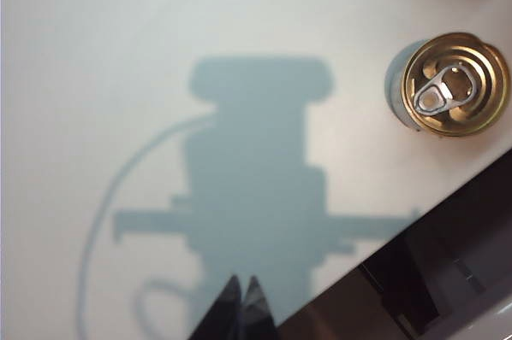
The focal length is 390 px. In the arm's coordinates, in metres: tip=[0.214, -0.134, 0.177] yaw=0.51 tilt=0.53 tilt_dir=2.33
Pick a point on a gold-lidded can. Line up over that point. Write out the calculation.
Gold-lidded can: pixel (449, 87)
Going straight down, the gripper lands at: (300, 196)
Offset right in the image ≈ 0.081 m
Offset up in the image ≈ 0.066 m
Image right, in the arm's axes = (cos(yaw), sin(yaw)) = (cos(0.51), sin(0.51)) = (0.873, 0.488)
Image up, in the arm's axes = (-sin(yaw), cos(yaw)) = (-0.488, 0.873)
Move = offset right × image right + offset up × image up = 0.081 × (0.873, 0.488) + 0.066 × (-0.488, 0.873) = (0.039, 0.097) m
New position = tip + move = (0.214, -0.134) + (0.039, 0.097) = (0.253, -0.037) m
Distance to move = √(0.039² + 0.097²) = 0.105 m
Lined up before moving (within 0.02 m)? 0.105 ≥ 0.02, so no
